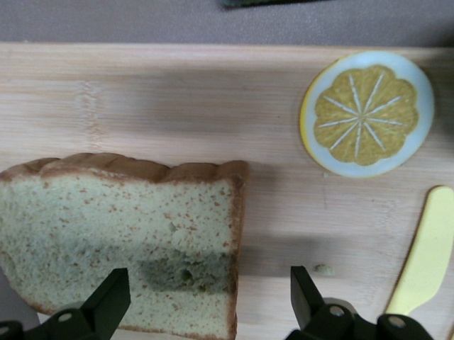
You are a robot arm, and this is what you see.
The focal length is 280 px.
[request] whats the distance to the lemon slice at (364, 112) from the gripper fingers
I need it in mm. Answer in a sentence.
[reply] The separation between the fingertips and the lemon slice at (364, 112) measures 120 millimeters.
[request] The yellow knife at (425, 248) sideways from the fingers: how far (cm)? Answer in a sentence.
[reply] The arm's lateral step to align the jaws with the yellow knife at (425, 248) is 12.0 centimeters right.
